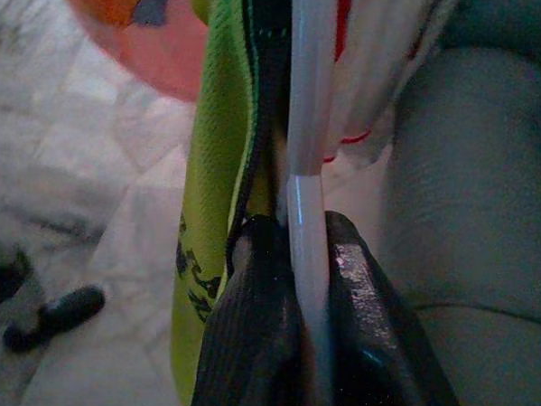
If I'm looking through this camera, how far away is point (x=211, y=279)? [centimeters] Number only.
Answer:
13.1
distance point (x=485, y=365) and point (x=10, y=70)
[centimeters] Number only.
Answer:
130.3
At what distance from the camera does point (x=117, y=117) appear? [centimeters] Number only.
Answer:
102.1
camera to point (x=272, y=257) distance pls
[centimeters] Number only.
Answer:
6.9
